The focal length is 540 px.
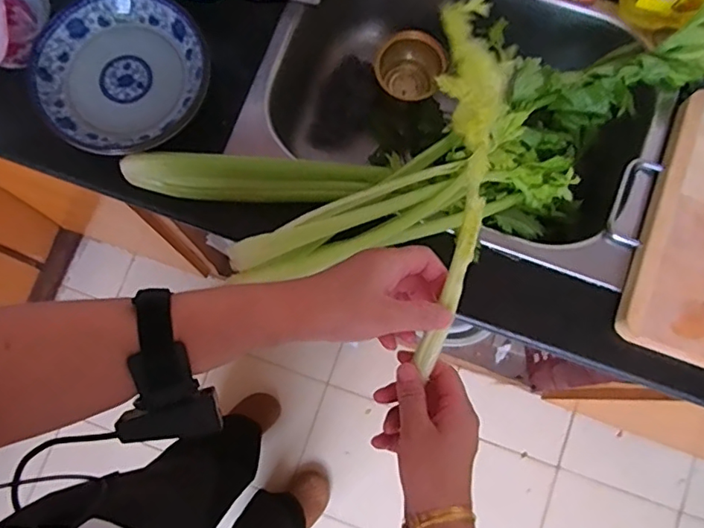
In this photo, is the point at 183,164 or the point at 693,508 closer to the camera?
the point at 183,164

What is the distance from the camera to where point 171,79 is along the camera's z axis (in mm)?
640

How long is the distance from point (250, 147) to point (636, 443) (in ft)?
4.249

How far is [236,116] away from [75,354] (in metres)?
0.406

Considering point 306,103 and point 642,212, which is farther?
point 306,103

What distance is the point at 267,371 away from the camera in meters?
1.403

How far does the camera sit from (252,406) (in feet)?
4.447

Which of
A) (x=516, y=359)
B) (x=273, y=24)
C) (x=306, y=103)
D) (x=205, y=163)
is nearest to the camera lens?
(x=205, y=163)

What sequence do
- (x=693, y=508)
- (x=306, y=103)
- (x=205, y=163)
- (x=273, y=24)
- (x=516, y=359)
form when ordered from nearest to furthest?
(x=205, y=163) → (x=273, y=24) → (x=306, y=103) → (x=516, y=359) → (x=693, y=508)

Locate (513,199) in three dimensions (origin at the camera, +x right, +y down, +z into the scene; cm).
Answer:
(18.3, -7.1, 63.1)

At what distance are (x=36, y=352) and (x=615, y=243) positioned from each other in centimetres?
58.3

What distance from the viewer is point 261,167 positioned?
1.960 feet

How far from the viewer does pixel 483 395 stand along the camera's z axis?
141.2cm

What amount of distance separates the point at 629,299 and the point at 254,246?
1.313 feet

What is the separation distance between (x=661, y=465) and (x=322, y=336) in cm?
139.7

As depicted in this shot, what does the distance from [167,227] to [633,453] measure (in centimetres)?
128.2

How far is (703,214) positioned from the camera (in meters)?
0.610

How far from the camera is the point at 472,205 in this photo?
0.399 meters

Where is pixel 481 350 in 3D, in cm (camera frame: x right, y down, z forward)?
(29.9, 20.4, 125.3)

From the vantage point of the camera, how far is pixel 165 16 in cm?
64.2

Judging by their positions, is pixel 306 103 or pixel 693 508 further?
pixel 693 508

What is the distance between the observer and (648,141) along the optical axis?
2.234 ft

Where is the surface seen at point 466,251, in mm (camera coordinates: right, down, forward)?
(85, -8, 408)
